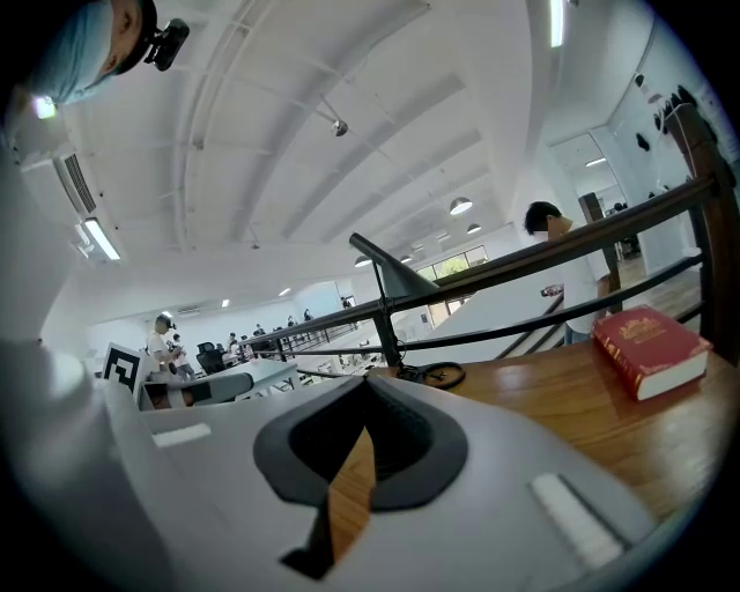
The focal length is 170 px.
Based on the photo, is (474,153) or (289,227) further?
(289,227)

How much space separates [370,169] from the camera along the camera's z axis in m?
3.62

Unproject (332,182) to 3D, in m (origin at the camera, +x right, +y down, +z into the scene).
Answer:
(-0.795, -2.582, 3.708)

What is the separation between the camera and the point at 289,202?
388.4cm

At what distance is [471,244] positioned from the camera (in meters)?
6.41

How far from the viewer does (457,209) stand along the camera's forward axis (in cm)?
353.1

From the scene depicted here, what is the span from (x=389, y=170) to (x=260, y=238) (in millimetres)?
4144

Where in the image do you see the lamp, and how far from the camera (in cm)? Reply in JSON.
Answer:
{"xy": [401, 279], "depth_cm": 52.5}

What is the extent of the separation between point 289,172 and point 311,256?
3.35m

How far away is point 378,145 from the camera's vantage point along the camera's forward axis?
2.89 metres

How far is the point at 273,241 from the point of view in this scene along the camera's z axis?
5.00 metres

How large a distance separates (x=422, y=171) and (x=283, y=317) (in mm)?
6548

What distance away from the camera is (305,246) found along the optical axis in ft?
19.83

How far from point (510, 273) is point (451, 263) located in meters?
7.20

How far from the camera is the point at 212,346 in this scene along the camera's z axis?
261.2cm

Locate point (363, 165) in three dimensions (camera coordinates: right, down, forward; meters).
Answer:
(-0.054, -2.817, 3.437)

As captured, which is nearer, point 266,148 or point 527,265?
point 527,265

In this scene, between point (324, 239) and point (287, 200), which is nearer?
point (287, 200)
